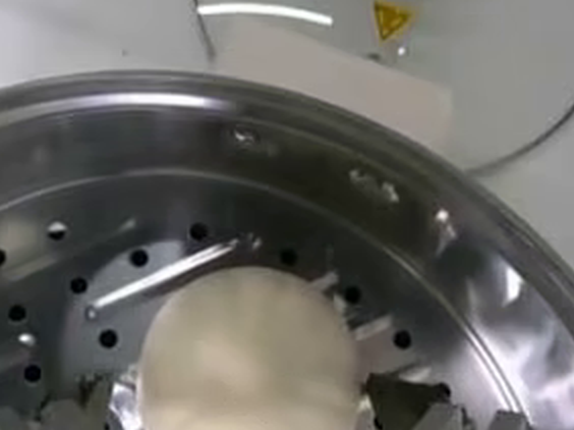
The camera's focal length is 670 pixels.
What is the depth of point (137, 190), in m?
0.254
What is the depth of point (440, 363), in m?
0.243
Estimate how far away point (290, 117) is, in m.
0.196
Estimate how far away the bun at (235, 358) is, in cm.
22.6
